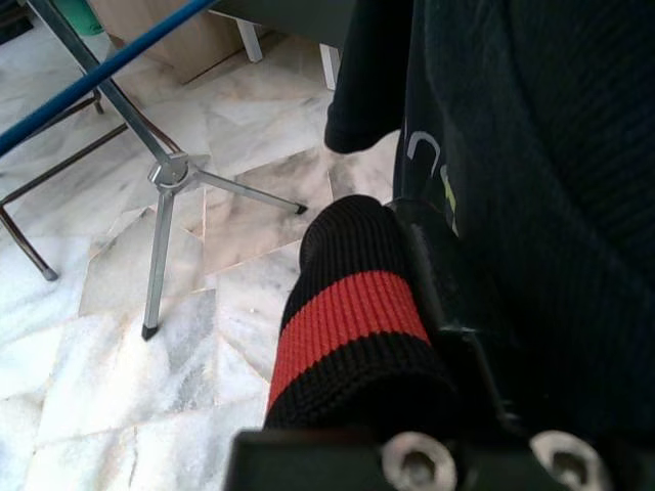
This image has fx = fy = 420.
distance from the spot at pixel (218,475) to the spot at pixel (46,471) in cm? 32.5 cm.
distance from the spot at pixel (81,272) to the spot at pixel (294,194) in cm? 55.9 cm.
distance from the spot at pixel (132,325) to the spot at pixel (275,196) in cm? 42.5 cm.
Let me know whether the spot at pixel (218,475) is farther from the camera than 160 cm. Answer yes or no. No.
